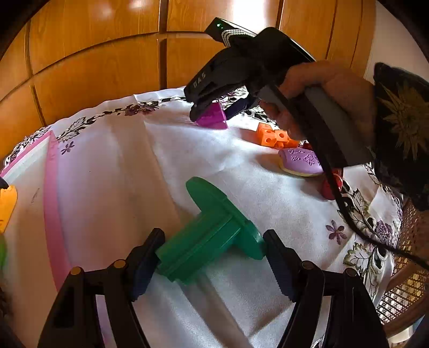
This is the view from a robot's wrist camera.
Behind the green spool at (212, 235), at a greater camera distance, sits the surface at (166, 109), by 17.3 cm.
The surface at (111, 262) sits 9.7 cm from the camera.
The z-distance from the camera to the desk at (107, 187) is 14.2 cm.
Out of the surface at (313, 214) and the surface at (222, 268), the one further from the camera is the surface at (313, 214).
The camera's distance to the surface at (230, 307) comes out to 8.9 cm.
